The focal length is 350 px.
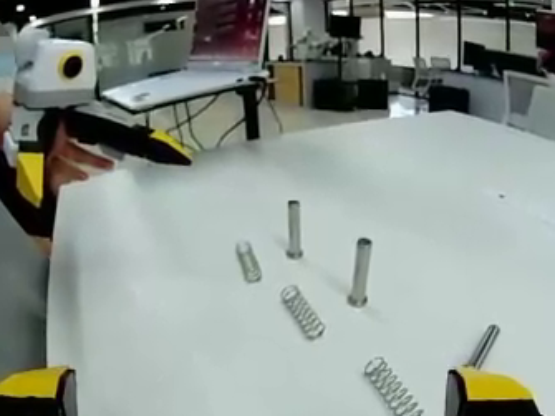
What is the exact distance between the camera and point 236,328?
0.256 m

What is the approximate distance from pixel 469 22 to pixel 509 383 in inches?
261.77

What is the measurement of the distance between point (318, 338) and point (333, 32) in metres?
5.328

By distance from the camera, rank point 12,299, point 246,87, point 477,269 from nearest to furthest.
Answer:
point 12,299, point 477,269, point 246,87

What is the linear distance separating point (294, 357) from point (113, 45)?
619.4 cm

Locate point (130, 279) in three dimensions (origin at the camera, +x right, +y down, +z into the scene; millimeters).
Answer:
(-143, 69, 317)

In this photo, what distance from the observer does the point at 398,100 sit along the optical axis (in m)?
5.391

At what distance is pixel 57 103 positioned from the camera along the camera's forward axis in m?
0.279

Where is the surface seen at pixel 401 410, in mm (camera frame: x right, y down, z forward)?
(79, 123, 181)

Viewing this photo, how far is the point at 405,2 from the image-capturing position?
5267 millimetres

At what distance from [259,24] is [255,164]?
26.0cm

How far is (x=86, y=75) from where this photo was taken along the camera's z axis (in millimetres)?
289

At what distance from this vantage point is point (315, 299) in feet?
0.938

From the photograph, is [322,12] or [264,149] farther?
[322,12]

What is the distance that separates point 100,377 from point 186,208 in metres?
0.282

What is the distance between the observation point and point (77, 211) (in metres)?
0.473

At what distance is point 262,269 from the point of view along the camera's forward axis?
328mm

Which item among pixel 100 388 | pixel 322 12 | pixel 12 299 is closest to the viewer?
pixel 100 388

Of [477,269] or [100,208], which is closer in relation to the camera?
[477,269]

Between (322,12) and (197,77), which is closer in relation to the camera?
(197,77)

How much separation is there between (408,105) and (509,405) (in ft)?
18.502

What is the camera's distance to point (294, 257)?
34.4cm

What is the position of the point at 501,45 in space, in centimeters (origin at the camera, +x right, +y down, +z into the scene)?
(383.1, -276.0, 461.5)
